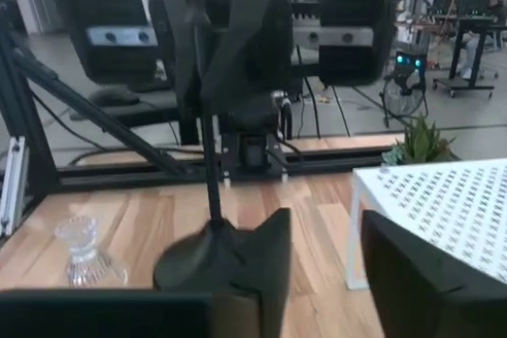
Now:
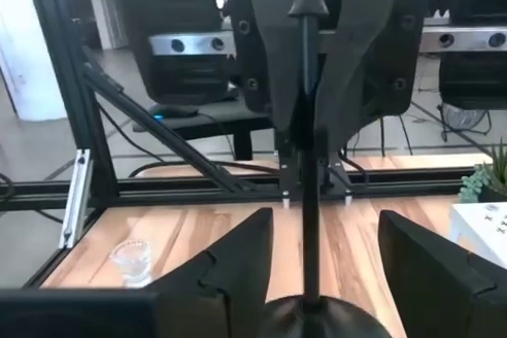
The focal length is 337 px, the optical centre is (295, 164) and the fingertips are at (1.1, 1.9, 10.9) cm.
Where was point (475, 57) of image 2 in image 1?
[340, 51]
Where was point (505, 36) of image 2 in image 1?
[352, 35]
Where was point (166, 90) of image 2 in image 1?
[102, 76]
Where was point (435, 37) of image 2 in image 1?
[306, 35]
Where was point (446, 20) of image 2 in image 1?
[318, 22]
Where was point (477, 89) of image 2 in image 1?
[346, 72]
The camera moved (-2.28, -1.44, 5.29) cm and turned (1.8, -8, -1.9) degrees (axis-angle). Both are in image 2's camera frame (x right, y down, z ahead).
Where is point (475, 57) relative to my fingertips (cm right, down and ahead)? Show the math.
Same point in image 1: (340, 51)
Lens distortion: small
Without the rotation = (340, 51) rotated by (-1.8, 8, 1.9) degrees = (392, 62)
Parallax in x = 392 - 475 = -83 px
Pixels from centre = 392 - 295 = 97 px
Depth = (focal length * move right - pixels from centre * move ahead) / parallax = (337 * (-2.28) - 97 * 5.29) / (-83) = (-768.36 - 513.13) / (-83) = -1281.49 / (-83) = 15.4 cm
Right of the camera = (x - centre x) * depth / focal length = (475 - 295) * 15.4 / 337 = 8.2 cm
Down from the camera = (y - centre y) * depth / focal length = (57 - 164) * 15.4 / 337 = -4.9 cm
From the fingertips = (right, down, depth) - fingertips = (8.2, -4.9, 15.4) - (1.1, 1.9, 10.9) = (7.1, -6.8, 4.5) cm
Would closing now pinch that exact spot? no
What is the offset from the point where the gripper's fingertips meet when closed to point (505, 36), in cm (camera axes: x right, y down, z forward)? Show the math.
Same point in image 1: (352, 35)
Lens distortion: small
Without the rotation = (352, 35) rotated by (-1.8, 8, 1.9) degrees = (405, 46)
Parallax in x = 405 - 505 = -100 px
Pixels from centre = 405 - 295 = 110 px
Depth = (focal length * move right - pixels from centre * move ahead) / parallax = (337 * (-2.28) - 110 * 5.29) / (-100) = (-768.36 - 581.9) / (-100) = -1350.26 / (-100) = 13.5 cm
Right of the camera = (x - centre x) * depth / focal length = (505 - 295) * 13.5 / 337 = 8.4 cm
Down from the camera = (y - centre y) * depth / focal length = (36 - 164) * 13.5 / 337 = -5.1 cm
From the fingertips = (right, down, depth) - fingertips = (8.4, -5.1, 13.5) - (1.1, 1.9, 10.9) = (7.3, -7.0, 2.6) cm
Would closing now pinch that exact spot? no
